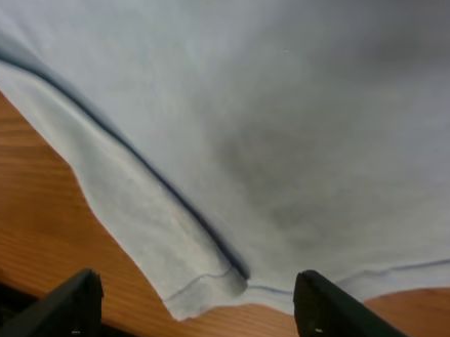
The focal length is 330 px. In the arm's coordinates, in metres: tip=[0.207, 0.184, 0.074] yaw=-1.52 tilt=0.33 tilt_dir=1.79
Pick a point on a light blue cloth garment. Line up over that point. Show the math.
Light blue cloth garment: at (283, 121)
Spot straight below the gripper: (254, 157)
Error right in the image ≈ 0.012 m
Error up in the image ≈ 0.021 m
Image right, in the arm's axes = (cos(yaw), sin(yaw)) = (cos(-1.52), sin(-1.52)) = (0.051, -0.999)
Image up, in the arm's axes = (-sin(yaw), cos(yaw)) = (0.999, 0.051)
Move = error right × image right + error up × image up = 0.012 × (0.051, -0.999) + 0.021 × (0.999, 0.051) = (0.022, -0.011) m
New position = tip + move = (0.207, 0.184) + (0.022, -0.011) = (0.229, 0.173) m
Length of the move = √(0.022² + (-0.011)²) = 0.025 m
Already lined up (within 0.02 m)? 0.025 ≥ 0.02, so no
